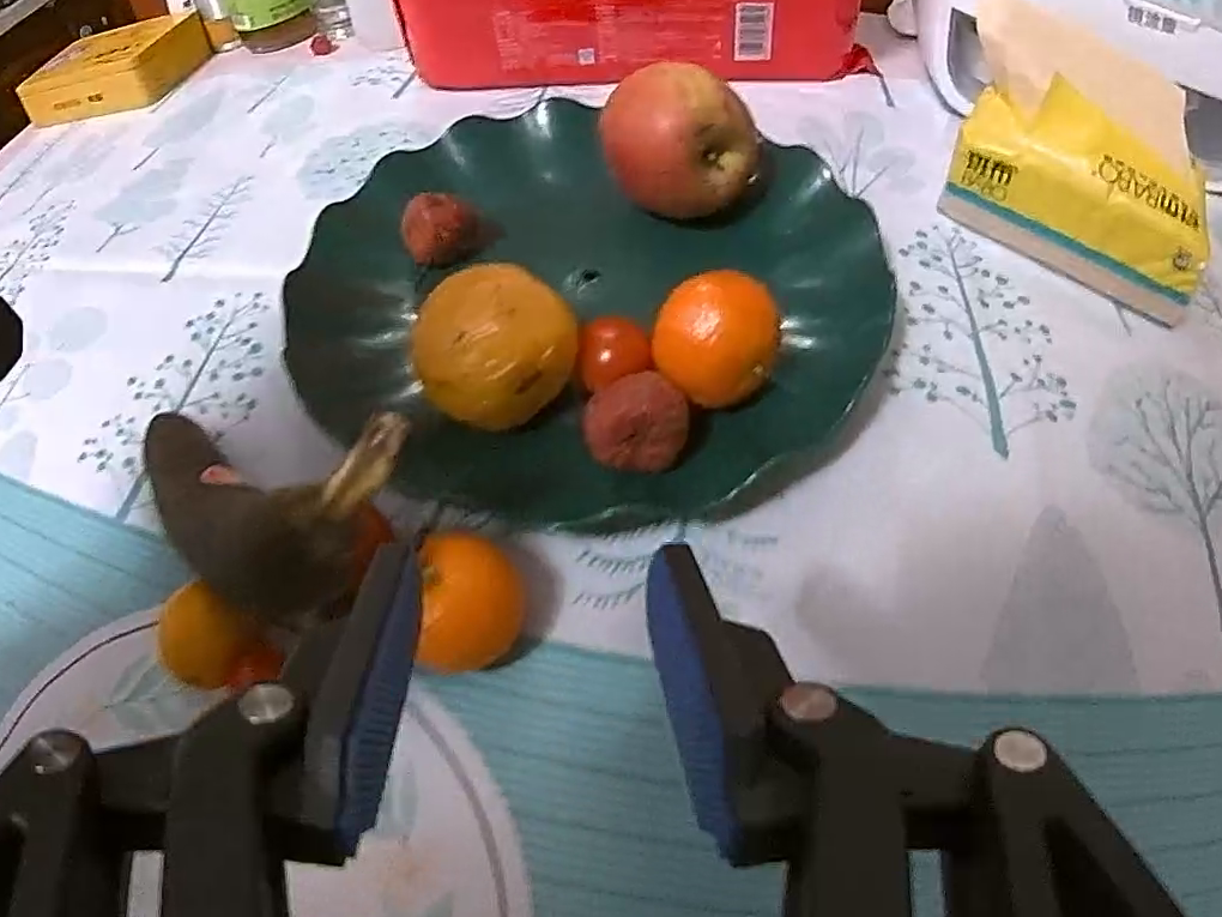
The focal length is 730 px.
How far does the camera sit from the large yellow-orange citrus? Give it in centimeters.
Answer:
Around 22.4 cm.
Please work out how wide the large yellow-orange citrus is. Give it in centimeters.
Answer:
Around 5.4 cm.
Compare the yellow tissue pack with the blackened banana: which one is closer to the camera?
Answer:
The blackened banana.
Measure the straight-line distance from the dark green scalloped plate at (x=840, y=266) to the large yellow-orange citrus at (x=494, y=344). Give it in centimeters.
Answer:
Around 15.0 cm.
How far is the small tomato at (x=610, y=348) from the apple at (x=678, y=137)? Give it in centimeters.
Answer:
Around 10.0 cm.
